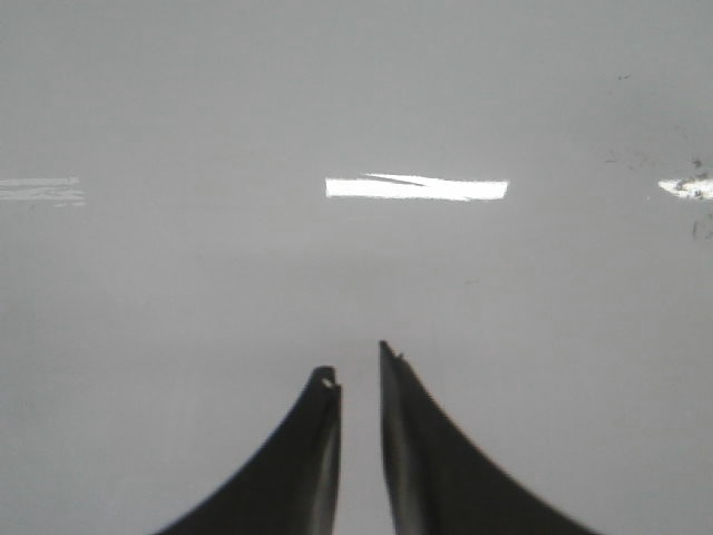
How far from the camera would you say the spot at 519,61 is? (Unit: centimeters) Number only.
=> 39.7
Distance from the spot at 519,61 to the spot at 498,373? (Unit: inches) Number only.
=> 8.9
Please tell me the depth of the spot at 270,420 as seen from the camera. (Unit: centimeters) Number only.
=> 40.9
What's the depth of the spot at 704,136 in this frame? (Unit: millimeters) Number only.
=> 394
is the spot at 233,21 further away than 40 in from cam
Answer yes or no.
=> no
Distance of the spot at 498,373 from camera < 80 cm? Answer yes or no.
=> yes
